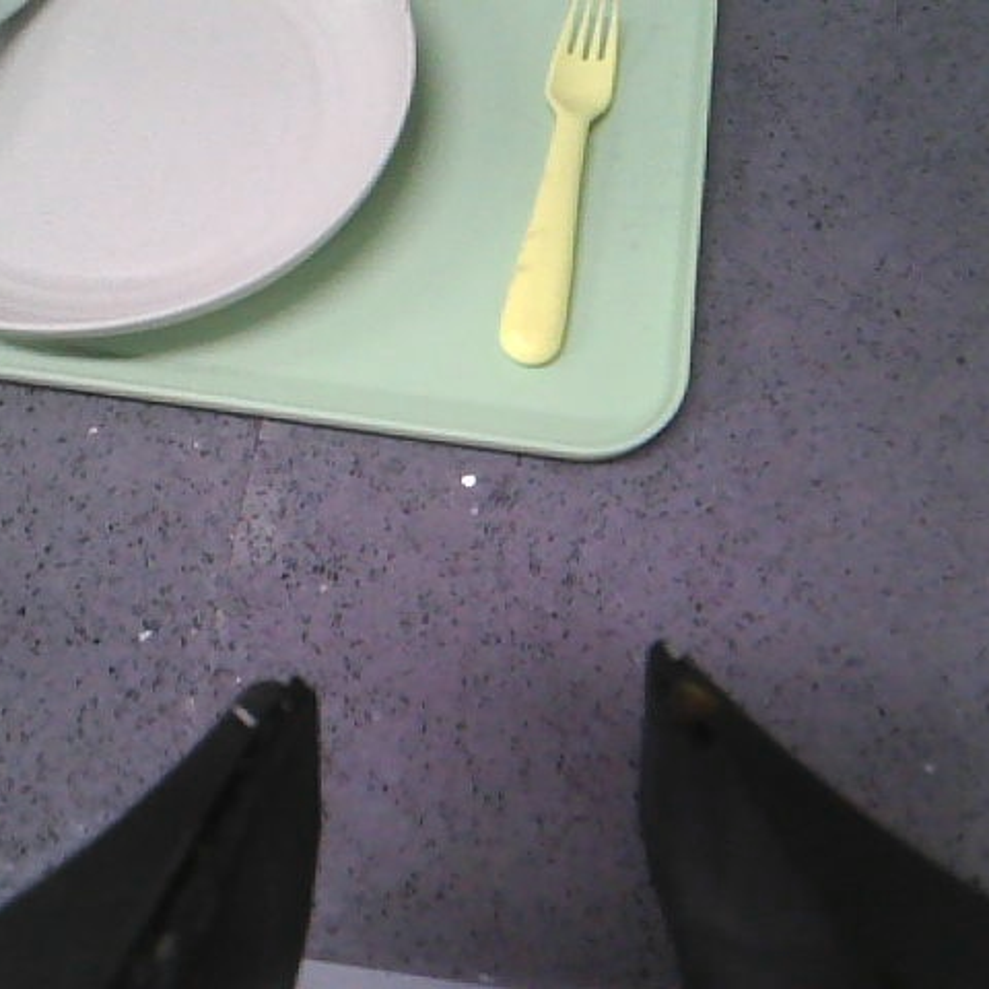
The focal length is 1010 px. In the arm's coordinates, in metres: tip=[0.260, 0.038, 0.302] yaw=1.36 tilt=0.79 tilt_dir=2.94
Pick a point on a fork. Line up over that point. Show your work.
Fork: pixel (582, 73)
Where the gripper would land: (486, 860)
Error right in the image: about 0.045 m
Error up in the image: about 0.284 m
Image right, in the arm's axes = (cos(yaw), sin(yaw)) = (cos(1.36), sin(1.36)) = (0.209, 0.978)
Image up, in the arm's axes = (-sin(yaw), cos(yaw)) = (-0.978, 0.209)
Move = error right * image right + error up * image up = 0.045 * (0.209, 0.978) + 0.284 * (-0.978, 0.209) = (-0.268, 0.103) m
Goal = tip + move = (0.260, 0.038) + (-0.268, 0.103) = (-0.008, 0.141) m
Length of the move = sqrt((-0.268)^2 + 0.103^2) = 0.287 m
Already lined up (within 0.02 m)? 0.287 >= 0.02, so no
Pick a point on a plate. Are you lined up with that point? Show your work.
Plate: pixel (157, 155)
Where the gripper would land: (486, 860)
Error right in the image: about -0.116 m
Error up in the image: about 0.247 m
Image right, in the arm's axes = (cos(yaw), sin(yaw)) = (cos(1.36), sin(1.36)) = (0.209, 0.978)
Image up, in the arm's axes = (-sin(yaw), cos(yaw)) = (-0.978, 0.209)
Move = error right * image right + error up * image up = -0.116 * (0.209, 0.978) + 0.247 * (-0.978, 0.209) = (-0.266, -0.062) m
Goal = tip + move = (0.260, 0.038) + (-0.266, -0.062) = (-0.006, -0.024) m
Length of the move = sqrt((-0.266)^2 + (-0.062)^2) = 0.273 m
Lined up (within 0.02 m)? 0.273 >= 0.02, so no
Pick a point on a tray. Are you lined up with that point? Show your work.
Tray: pixel (376, 338)
Where the gripper would land: (486, 860)
Error right in the image: about -0.034 m
Error up in the image: about 0.169 m
Image right, in the arm's axes = (cos(yaw), sin(yaw)) = (cos(1.36), sin(1.36)) = (0.209, 0.978)
Image up, in the arm's axes = (-sin(yaw), cos(yaw)) = (-0.978, 0.209)
Move = error right * image right + error up * image up = -0.034 * (0.209, 0.978) + 0.169 * (-0.978, 0.209) = (-0.172, 0.002) m
Goal = tip + move = (0.260, 0.038) + (-0.172, 0.002) = (0.088, 0.040) m
Length of the move = sqrt((-0.172)^2 + 0.002^2) = 0.172 m
Lined up (within 0.02 m)? 0.172 >= 0.02, so no
